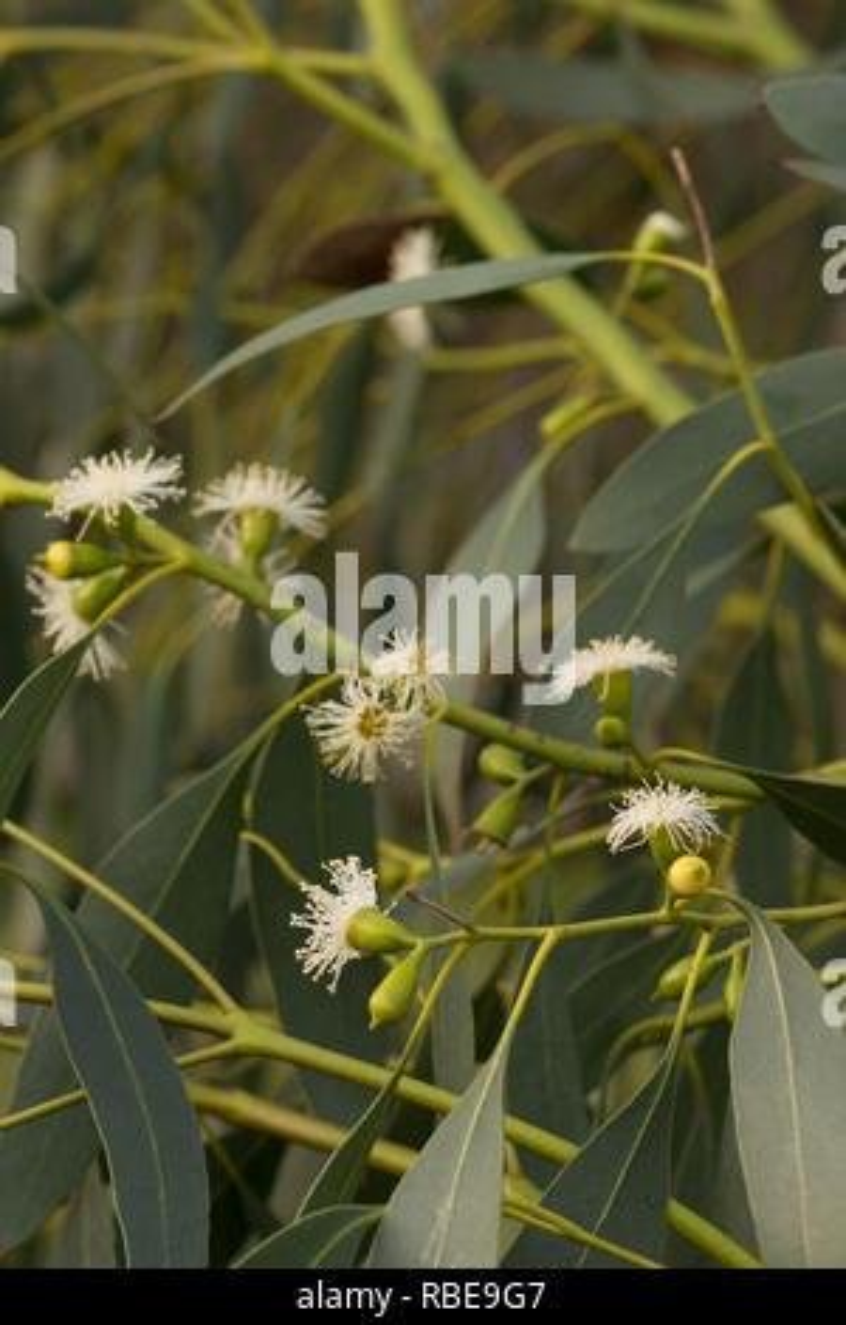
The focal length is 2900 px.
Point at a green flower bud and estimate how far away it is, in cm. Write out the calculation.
Position in the image: (77, 562)
Endpoints: (38, 559), (119, 559)
Size in the image = 119 - 38 = 81 px
Physical size ~ 1.2 cm
Depth = focal length * physical size / size in the image = 2900 * 1.2 / 81 = 43.0 cm
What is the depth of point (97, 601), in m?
0.442
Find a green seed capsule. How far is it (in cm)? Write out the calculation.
Position in the image: (396, 990)
Endpoints: (373, 1027), (421, 948)
Size in the image = sqrt((421 - 373)**2 + (1027 - 948)**2) = 92 px
Physical size ~ 1.3 cm
Depth = focal length * physical size / size in the image = 2900 * 1.3 / 92 = 41.0 cm
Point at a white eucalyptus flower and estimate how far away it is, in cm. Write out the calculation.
Position in the image: (334, 917)
Endpoints: (314, 979), (353, 858)
Size in the image = sqrt((353 - 314)**2 + (979 - 858)**2) = 127 px
Physical size ~ 1.9 cm
Depth = focal length * physical size / size in the image = 2900 * 1.9 / 127 = 43.4 cm
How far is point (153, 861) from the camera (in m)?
0.488
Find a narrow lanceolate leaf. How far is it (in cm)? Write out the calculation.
Position in the image: (387, 305)
Endpoints: (162, 413), (596, 255)
Size in the image = sqrt((596 - 162)**2 + (413 - 255)**2) = 462 px
Physical size ~ 7.5 cm
Depth = focal length * physical size / size in the image = 2900 * 7.5 / 462 = 47.1 cm
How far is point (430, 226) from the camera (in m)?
0.622
